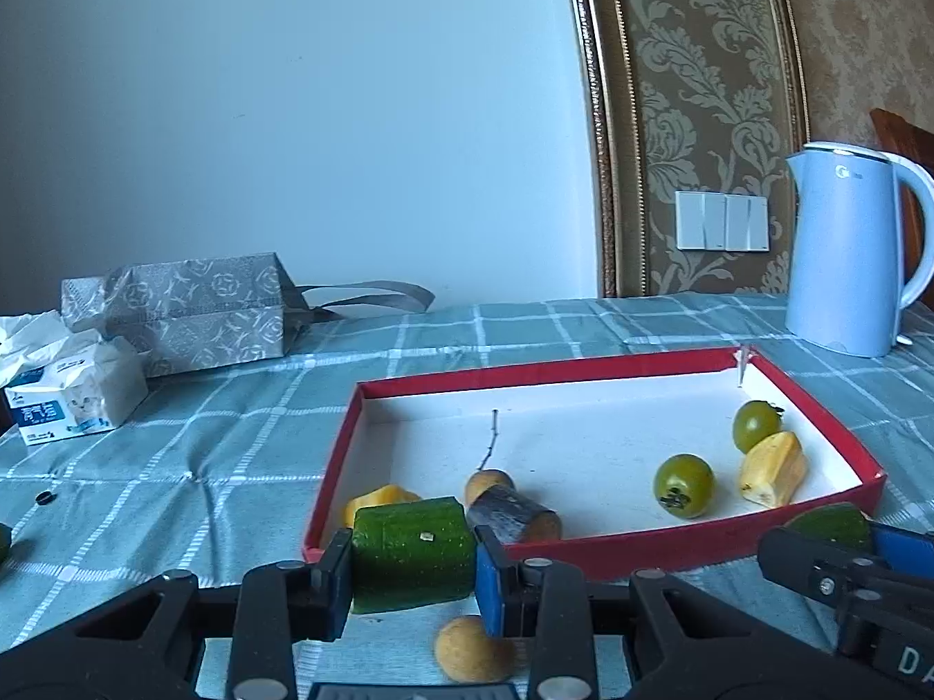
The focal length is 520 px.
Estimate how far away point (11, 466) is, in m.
0.40
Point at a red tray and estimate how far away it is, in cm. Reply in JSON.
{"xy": [626, 362], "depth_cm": 37.1}
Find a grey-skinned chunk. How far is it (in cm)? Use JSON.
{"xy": [513, 517], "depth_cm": 22.7}
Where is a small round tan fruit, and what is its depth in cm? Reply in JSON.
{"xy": [472, 647], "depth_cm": 17.6}
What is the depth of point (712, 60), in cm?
55.0
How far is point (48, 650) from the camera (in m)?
0.06
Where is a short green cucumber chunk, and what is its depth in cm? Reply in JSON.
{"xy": [409, 553], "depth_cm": 13.0}
